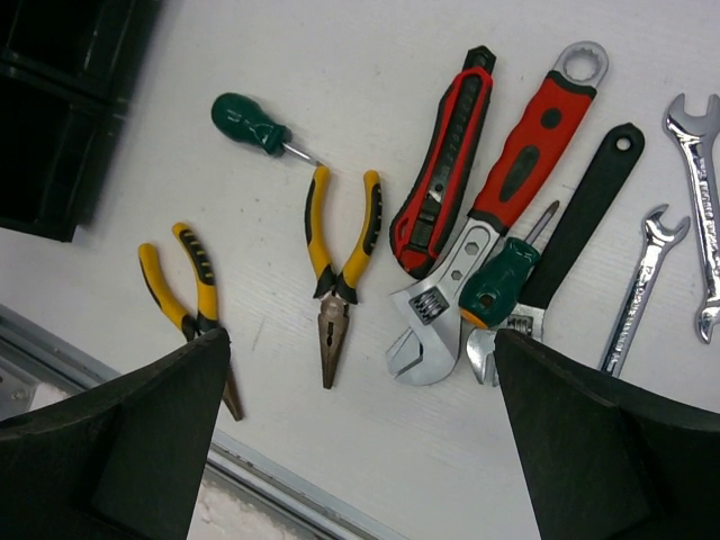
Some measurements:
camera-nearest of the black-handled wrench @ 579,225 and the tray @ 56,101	black-handled wrench
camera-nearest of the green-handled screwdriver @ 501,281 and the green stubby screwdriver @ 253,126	green-handled screwdriver
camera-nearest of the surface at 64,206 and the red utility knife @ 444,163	red utility knife @ 444,163
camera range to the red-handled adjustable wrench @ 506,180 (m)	0.286
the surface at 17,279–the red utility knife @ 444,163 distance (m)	0.411
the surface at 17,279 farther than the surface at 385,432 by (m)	0.096
